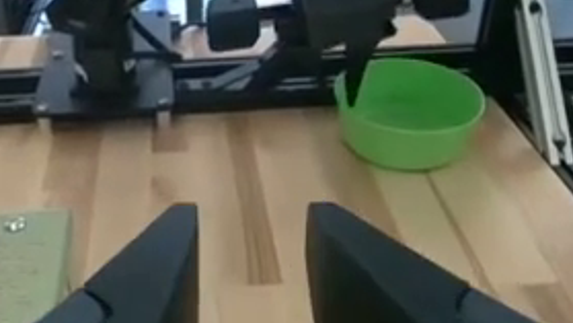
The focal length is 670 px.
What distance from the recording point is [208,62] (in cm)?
64.2

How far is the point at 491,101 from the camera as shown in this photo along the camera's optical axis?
0.645 m

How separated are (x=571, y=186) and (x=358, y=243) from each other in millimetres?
496

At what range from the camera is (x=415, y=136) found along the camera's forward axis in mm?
526

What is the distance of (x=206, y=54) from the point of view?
68.2 centimetres

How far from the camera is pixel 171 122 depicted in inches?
23.53

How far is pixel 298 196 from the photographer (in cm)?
51.9

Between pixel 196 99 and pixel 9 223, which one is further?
pixel 196 99

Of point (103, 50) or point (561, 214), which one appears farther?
point (103, 50)

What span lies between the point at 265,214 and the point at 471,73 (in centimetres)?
27.4

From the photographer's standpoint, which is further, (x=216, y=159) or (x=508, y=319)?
(x=216, y=159)

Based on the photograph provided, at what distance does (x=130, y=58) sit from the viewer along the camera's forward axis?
1.928ft

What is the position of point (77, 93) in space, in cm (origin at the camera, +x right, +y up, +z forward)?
(-19.3, 6.2, 59.1)

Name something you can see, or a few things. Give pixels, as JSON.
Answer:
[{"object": "bowl", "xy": [413, 116]}]

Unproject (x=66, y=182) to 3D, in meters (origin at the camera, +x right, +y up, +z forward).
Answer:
(-0.178, -0.017, 0.521)

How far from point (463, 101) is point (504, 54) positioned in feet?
0.261

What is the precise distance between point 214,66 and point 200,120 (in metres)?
0.065

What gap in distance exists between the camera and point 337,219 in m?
0.101
